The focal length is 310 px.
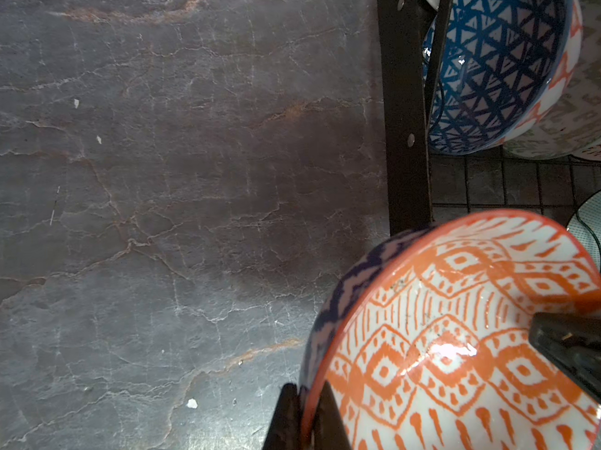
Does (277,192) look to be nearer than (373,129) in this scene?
Yes

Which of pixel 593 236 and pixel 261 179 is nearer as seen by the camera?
pixel 261 179

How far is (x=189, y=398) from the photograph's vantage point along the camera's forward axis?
20.8 cm

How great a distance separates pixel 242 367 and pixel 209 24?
247 millimetres

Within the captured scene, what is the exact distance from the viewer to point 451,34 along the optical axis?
0.241 meters

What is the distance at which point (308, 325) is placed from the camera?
0.229 metres

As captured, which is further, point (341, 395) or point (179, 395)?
point (179, 395)

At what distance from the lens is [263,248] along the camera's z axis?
0.231 meters

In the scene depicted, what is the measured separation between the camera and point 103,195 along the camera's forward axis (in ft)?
0.705

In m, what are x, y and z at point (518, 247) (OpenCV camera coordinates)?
(0.076, 0.007, 0.106)

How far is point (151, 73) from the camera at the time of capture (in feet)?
0.762

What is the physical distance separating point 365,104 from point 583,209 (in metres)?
0.205

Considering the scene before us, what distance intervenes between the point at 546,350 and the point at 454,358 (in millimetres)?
36

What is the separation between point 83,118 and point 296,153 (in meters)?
0.153

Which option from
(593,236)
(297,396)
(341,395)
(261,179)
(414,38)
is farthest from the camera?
(593,236)

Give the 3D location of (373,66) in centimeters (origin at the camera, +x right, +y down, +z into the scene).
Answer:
(6.5, -13.1, 27.0)

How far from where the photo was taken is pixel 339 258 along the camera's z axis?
0.240 m

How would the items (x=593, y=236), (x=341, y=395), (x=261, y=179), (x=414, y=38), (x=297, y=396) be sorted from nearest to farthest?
(x=297, y=396)
(x=341, y=395)
(x=414, y=38)
(x=261, y=179)
(x=593, y=236)

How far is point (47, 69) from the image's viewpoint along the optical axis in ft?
0.718

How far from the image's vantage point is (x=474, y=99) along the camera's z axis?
250 mm

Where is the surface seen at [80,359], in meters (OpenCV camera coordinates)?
(-0.140, 0.080, 0.199)

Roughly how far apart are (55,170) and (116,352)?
0.122 metres

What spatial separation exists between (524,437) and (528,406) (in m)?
0.011
